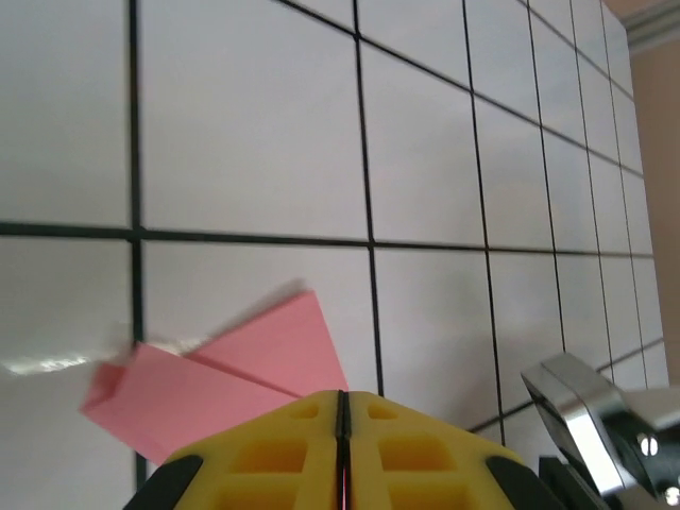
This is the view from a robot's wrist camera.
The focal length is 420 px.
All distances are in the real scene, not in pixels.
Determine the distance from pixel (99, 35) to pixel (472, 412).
About 23.4 centimeters apart.
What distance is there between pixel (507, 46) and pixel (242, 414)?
About 30.9 centimeters apart.
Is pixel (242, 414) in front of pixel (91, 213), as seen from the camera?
nope
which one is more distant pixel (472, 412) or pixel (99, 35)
I think pixel (472, 412).
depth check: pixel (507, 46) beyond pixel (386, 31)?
yep
